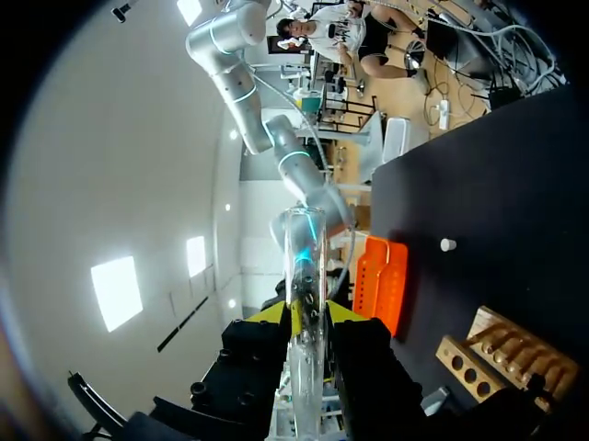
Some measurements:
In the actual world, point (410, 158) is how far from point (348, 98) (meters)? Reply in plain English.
I'd say 3.81 m.
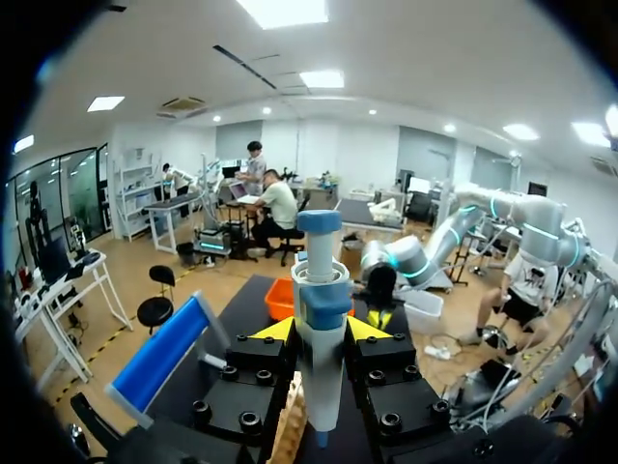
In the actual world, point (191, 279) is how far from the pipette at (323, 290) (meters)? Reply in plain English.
I'd say 2.55 m.
